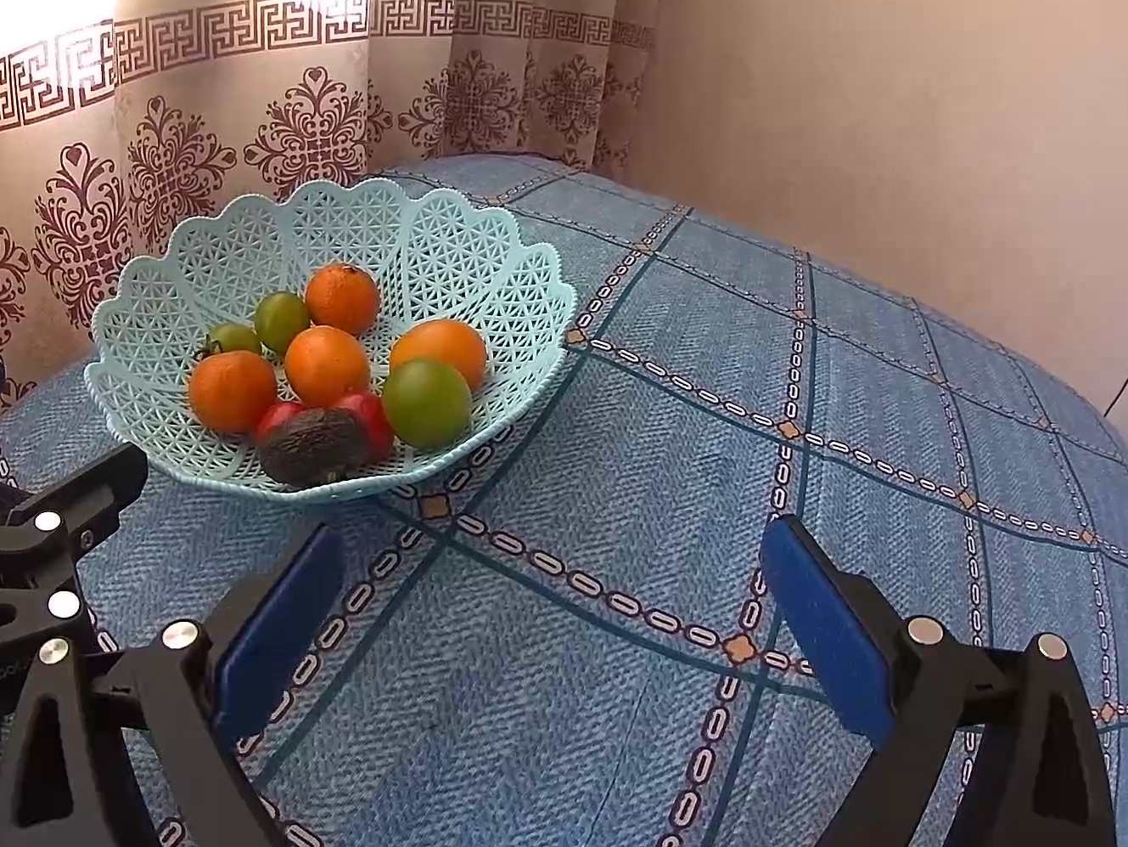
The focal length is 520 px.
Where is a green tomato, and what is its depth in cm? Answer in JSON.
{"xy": [427, 398], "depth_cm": 18.5}
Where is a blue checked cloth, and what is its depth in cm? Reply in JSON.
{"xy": [554, 681], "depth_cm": 15.0}
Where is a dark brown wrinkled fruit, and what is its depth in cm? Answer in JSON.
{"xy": [323, 443], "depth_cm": 15.4}
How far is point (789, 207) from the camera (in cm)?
104.7
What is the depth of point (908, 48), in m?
0.731
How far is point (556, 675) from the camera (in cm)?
15.2
